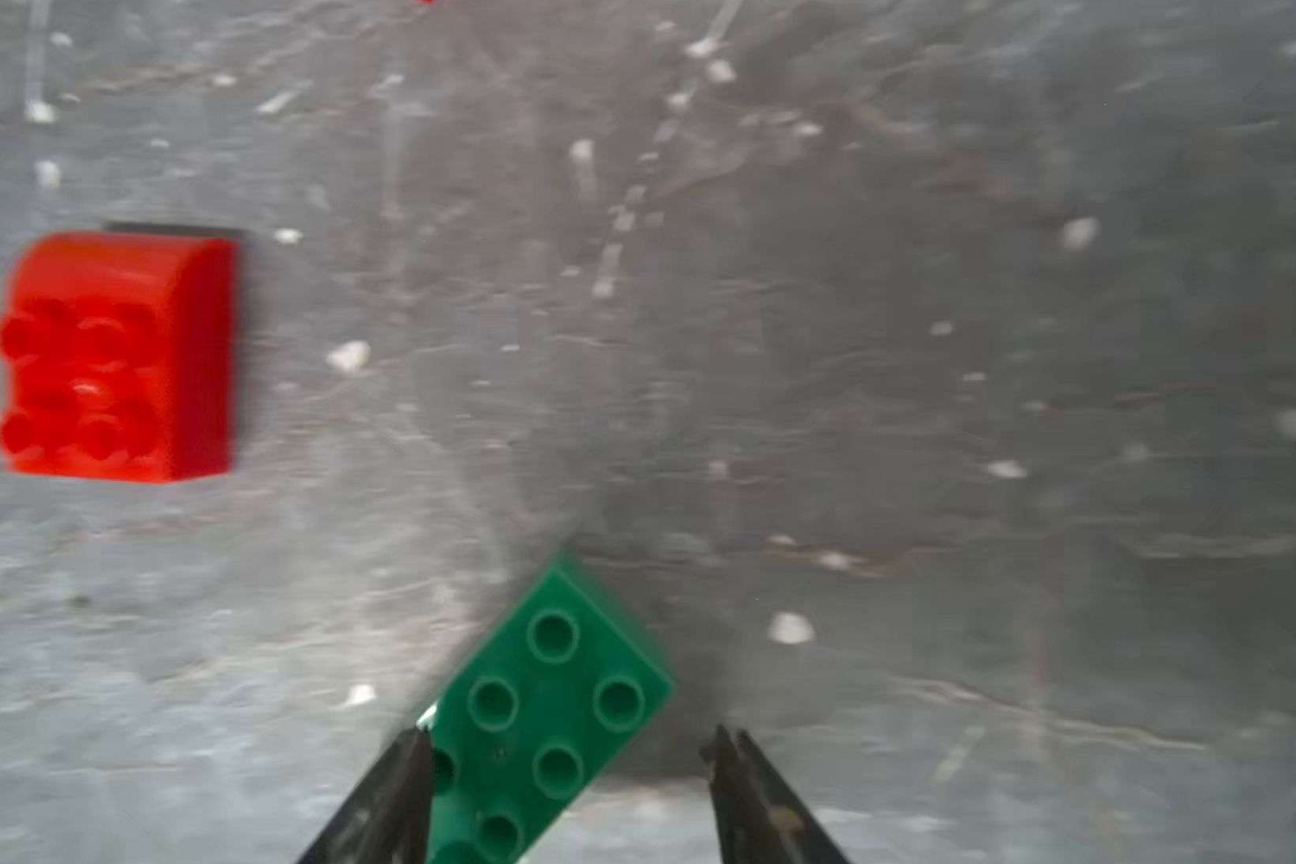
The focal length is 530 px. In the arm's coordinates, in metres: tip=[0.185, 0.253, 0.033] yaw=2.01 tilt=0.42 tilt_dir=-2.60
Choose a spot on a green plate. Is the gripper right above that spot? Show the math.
Green plate: at (546, 713)
Where the gripper would land: (583, 749)
Gap right in the image ≈ -0.006 m
Gap up in the image ≈ 0.005 m
Image right, in the arm's axes = (cos(yaw), sin(yaw)) = (cos(2.01), sin(2.01)) = (-0.425, 0.905)
Image up, in the arm's axes = (-sin(yaw), cos(yaw)) = (-0.905, -0.425)
Move = gap right × image right + gap up × image up = -0.006 × (-0.425, 0.905) + 0.005 × (-0.905, -0.425) = (-0.002, -0.008) m
Target = tip + move = (0.185, 0.253) + (-0.002, -0.008) = (0.183, 0.245) m
Distance to move = √((-0.002)² + (-0.008)²) = 0.008 m
Lined up (within 0.02 m)? 0.008 < 0.02, so yes
